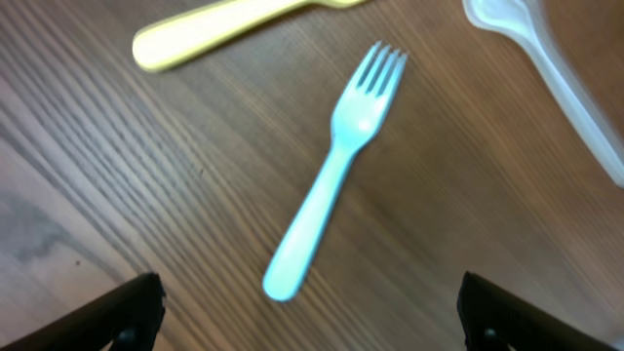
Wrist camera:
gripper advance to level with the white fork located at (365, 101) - 4.1 inches.
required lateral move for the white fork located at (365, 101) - Right.
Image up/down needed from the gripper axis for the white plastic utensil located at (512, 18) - Up.
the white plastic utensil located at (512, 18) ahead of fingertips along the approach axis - 4.5 inches.
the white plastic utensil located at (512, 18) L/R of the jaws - Right.
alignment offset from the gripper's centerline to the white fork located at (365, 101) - 1.2 inches right, then 1.3 inches up.
